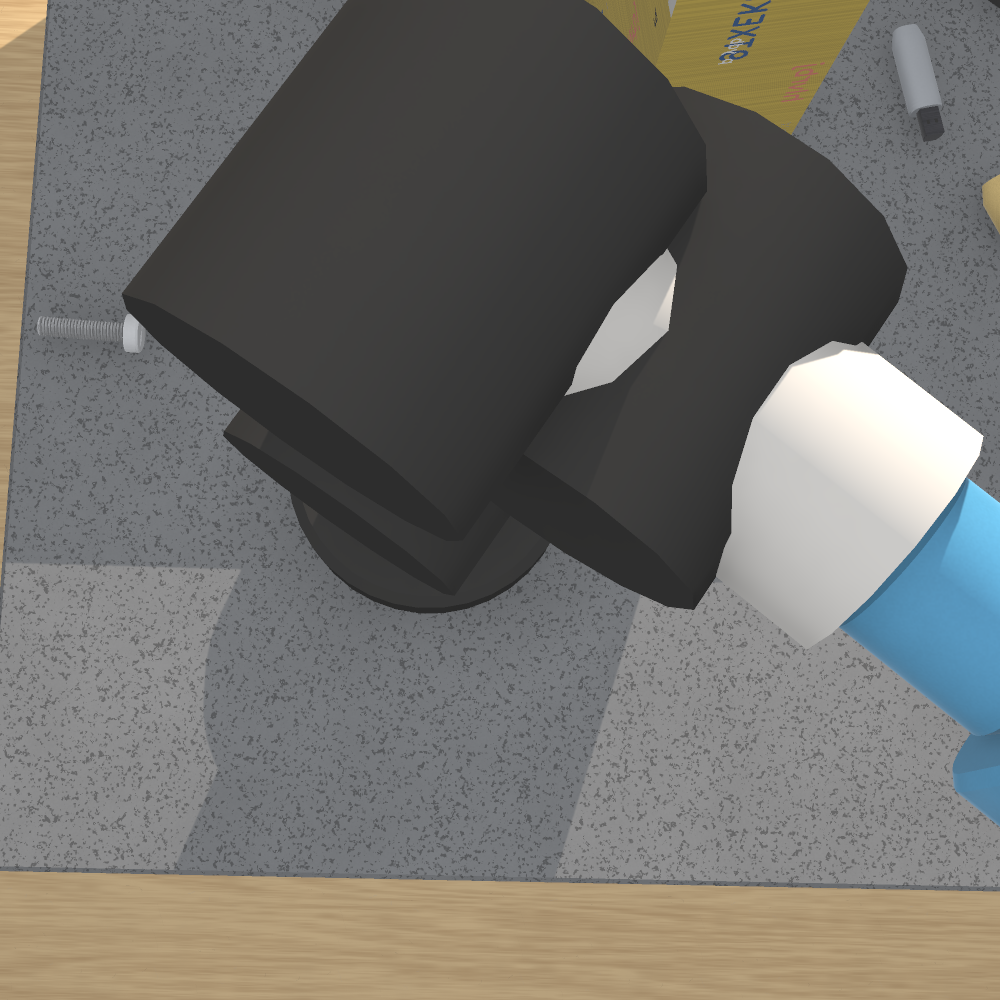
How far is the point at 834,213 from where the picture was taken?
296mm

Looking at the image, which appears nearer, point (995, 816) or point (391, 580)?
point (995, 816)

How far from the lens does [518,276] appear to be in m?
0.25

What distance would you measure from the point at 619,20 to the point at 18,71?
42.27 inches

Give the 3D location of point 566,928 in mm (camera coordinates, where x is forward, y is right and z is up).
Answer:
(1305, 62, -400)

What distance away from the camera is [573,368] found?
27.7 cm

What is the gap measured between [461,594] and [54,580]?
163mm

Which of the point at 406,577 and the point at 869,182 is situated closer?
the point at 406,577

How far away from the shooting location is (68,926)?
1289 mm

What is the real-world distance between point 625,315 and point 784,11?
8.42 inches

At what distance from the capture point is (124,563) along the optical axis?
1.806ft

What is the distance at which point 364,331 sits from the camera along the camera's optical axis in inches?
9.50

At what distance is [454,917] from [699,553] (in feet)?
3.54

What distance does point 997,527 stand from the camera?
11.95 inches

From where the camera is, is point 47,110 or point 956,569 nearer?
point 956,569

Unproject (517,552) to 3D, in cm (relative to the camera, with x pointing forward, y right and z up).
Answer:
(52.2, 0.7, -2.0)

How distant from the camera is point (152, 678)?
1.785 feet
